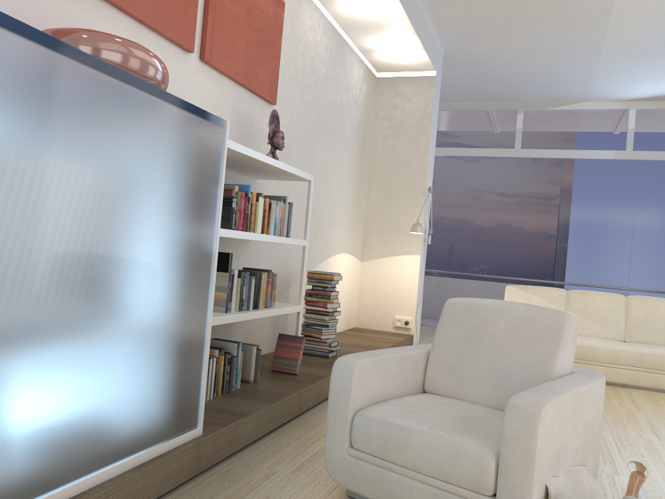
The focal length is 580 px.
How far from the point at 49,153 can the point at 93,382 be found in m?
0.75

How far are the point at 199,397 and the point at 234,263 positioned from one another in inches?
65.2

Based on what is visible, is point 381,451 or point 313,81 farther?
point 313,81

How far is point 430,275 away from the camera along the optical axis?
13964 mm

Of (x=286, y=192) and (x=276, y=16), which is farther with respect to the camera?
(x=286, y=192)

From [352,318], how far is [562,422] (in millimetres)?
4723

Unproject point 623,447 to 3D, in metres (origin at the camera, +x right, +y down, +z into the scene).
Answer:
(1.75, 1.19, 3.46)

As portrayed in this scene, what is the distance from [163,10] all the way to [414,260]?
4.30 meters

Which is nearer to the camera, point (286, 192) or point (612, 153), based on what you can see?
point (286, 192)

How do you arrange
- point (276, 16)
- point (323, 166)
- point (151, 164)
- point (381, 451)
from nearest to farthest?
point (151, 164)
point (381, 451)
point (276, 16)
point (323, 166)

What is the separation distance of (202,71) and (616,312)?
15.8ft

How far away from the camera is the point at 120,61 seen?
6.75 feet

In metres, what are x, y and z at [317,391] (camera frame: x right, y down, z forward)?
(-0.10, 0.94, 3.81)

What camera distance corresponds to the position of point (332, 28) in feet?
17.9

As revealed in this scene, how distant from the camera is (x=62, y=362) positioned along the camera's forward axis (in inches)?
69.5

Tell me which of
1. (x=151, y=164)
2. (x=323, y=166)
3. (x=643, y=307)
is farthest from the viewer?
(x=643, y=307)

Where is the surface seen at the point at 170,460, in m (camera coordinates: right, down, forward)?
(-0.64, 0.84, 2.29)

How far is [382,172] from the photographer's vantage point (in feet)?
22.5

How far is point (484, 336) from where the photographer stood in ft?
8.83

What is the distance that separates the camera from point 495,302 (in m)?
2.76

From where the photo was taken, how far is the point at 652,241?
26.8 feet

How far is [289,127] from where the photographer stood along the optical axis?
187 inches

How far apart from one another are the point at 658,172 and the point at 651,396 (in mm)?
4285
